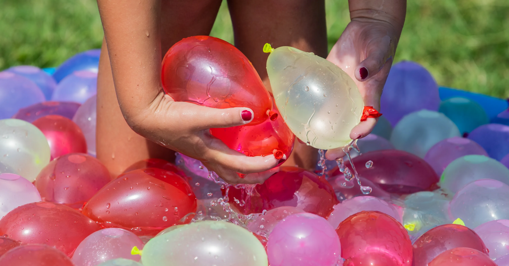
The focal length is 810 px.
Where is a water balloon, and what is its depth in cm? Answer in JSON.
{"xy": [214, 77], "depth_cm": 61.5}
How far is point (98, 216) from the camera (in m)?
0.631
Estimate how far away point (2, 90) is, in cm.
84.3
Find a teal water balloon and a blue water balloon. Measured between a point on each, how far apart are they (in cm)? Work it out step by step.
Teal water balloon: at (422, 131), depth ≈ 81.3 cm
Blue water balloon: at (464, 113), depth ≈ 88.7 cm
Gap in the image plane ≈ 6.4 cm
Depth gap = 88.7 − 81.3 = 7.4 cm
Total distance = √(gap in the image plane² + depth gap²) = √(6.4² + 7.4²) = 9.8 cm
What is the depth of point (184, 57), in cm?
62.3
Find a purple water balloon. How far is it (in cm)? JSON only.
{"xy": [361, 207], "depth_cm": 63.7}
